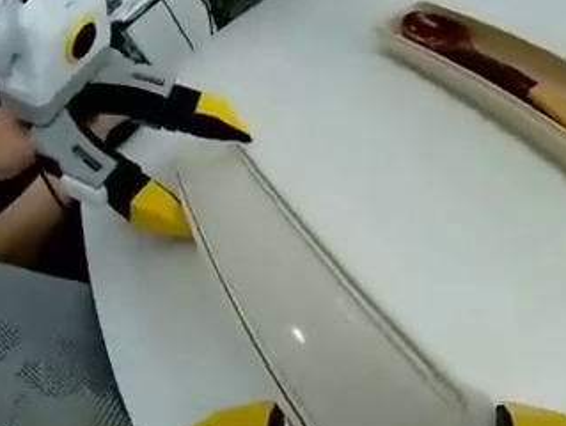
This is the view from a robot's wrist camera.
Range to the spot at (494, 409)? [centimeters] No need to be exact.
Roughly 10 cm
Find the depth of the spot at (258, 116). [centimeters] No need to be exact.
Roughly 30 cm
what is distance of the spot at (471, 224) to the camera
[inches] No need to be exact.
Roughly 6 in
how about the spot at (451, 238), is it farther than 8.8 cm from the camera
Yes
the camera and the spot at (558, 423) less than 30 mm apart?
No
